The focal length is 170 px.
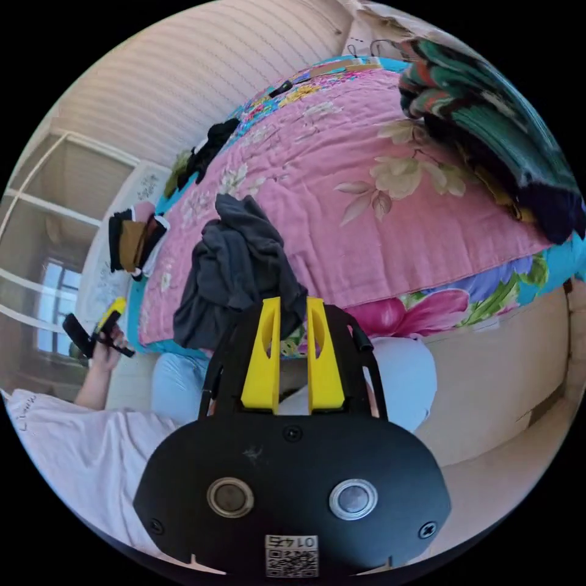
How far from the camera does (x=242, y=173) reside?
0.39 m

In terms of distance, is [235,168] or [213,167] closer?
[235,168]

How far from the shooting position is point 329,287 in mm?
205

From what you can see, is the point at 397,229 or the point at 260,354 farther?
the point at 397,229

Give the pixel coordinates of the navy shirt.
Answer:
(235, 268)

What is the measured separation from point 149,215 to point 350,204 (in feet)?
2.93

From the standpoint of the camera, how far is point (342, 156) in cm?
21.9

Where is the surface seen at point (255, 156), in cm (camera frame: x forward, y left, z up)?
(37.5, 10.8, 40.1)

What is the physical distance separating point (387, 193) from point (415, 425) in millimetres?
283

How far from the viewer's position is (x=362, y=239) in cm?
18.7

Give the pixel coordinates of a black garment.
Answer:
(207, 143)

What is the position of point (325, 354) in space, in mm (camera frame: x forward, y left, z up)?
(76, -15, -26)

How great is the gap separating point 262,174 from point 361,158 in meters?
0.23

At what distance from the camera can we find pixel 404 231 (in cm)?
16.3

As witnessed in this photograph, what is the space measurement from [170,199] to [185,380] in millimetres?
1215

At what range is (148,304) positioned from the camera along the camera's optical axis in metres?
0.59

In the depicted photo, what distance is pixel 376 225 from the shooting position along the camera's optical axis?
181mm

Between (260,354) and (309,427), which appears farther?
(260,354)

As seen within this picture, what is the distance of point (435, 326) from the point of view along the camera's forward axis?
16.9 cm
